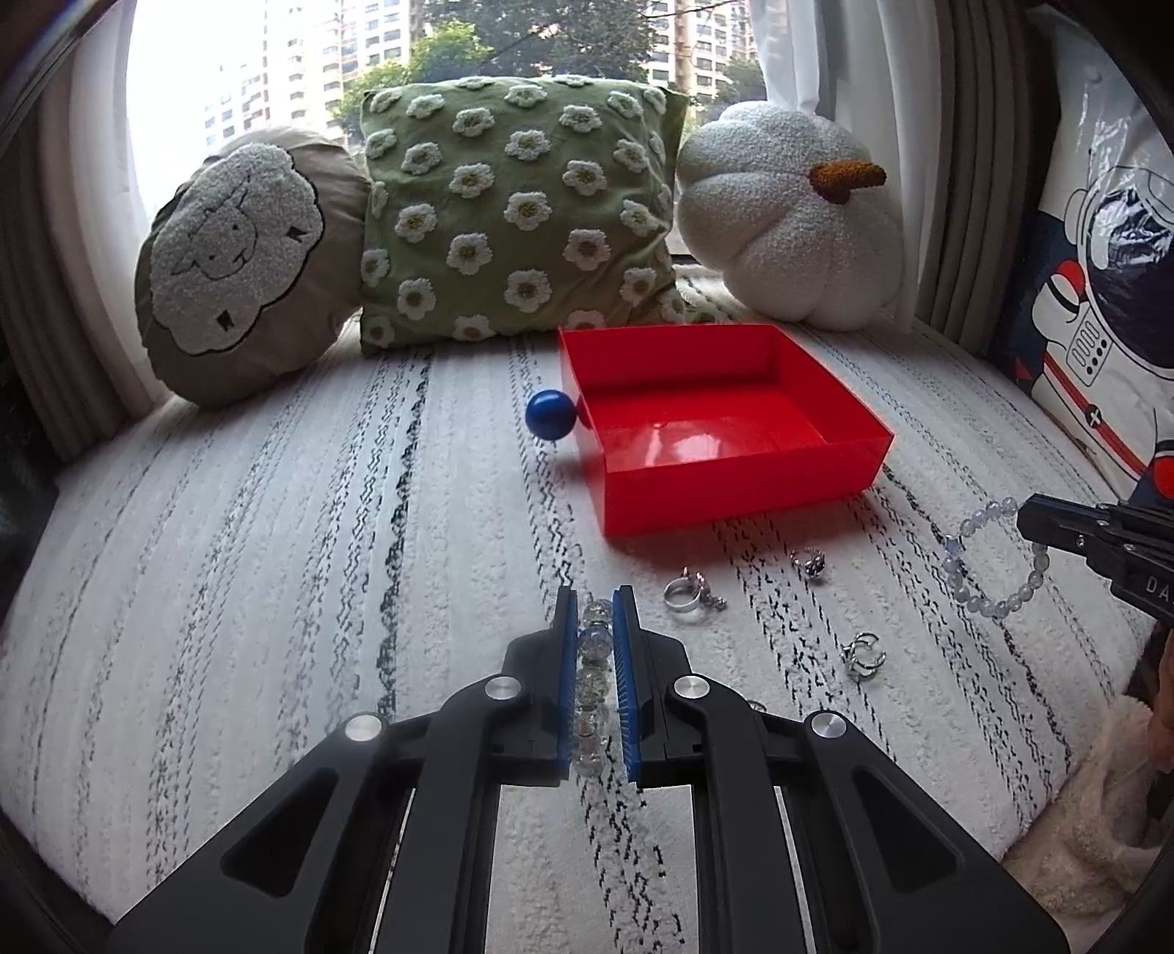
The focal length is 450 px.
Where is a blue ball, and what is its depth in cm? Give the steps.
Position in the image: (551, 414)
Endpoints: (526, 426), (574, 403)
Span in the image = √((574 − 526)² + (426 − 403)²) = 53 px
Physical span ≈ 3.4 cm
Depth = focal length × physical span ÷ span in the image = 450 × 3.4 ÷ 53 = 28.9 cm
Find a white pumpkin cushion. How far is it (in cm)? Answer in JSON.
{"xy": [785, 219], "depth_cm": 41.5}
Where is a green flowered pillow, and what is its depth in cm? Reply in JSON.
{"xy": [513, 219], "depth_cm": 38.7}
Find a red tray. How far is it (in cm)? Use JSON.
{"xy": [742, 481], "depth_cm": 24.2}
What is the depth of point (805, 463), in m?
0.242
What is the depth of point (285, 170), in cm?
32.2
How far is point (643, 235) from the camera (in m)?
0.422
